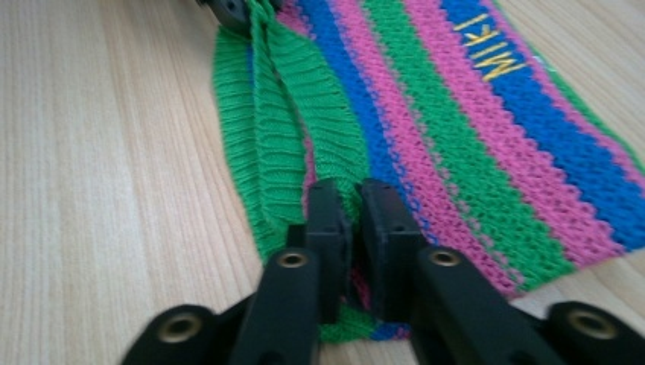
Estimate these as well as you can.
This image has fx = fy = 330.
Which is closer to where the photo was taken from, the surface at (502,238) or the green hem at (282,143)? surface at (502,238)
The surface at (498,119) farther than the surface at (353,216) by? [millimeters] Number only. 23
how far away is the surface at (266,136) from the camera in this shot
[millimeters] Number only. 118
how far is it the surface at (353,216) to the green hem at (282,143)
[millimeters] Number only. 40
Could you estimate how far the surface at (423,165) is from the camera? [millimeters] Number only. 112
